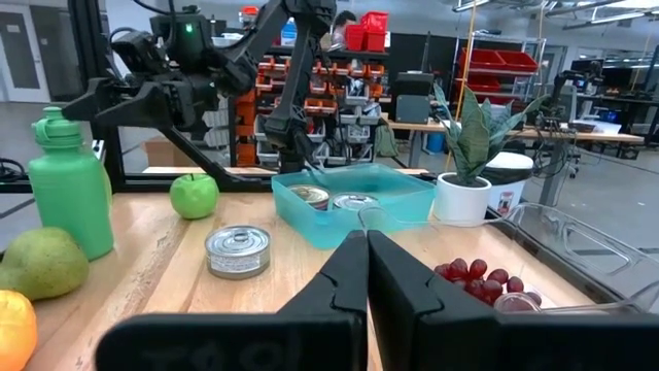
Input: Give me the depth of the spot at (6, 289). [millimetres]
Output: The camera is 334 millimetres from the spot at (6, 289).
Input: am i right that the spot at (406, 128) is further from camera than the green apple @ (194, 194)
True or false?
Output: True
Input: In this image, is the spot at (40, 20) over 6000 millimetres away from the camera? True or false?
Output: False
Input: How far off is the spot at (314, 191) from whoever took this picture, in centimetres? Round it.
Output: Roughly 62 centimetres.
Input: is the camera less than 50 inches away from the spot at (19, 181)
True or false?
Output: True
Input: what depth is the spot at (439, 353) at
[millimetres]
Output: 50 millimetres, roughly.
